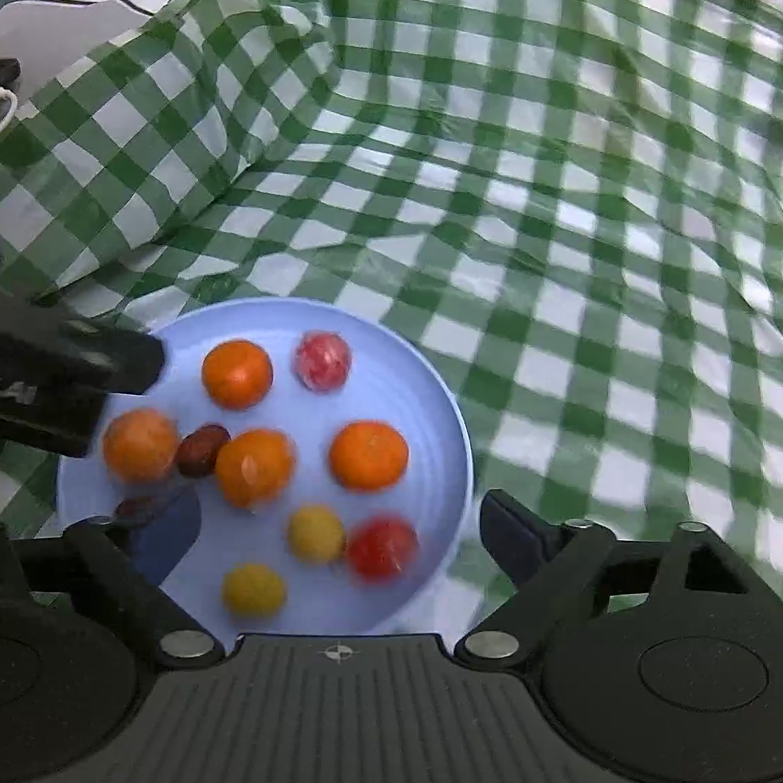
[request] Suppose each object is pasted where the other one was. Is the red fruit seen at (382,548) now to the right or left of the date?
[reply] left
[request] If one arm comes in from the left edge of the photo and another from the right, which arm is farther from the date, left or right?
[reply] right
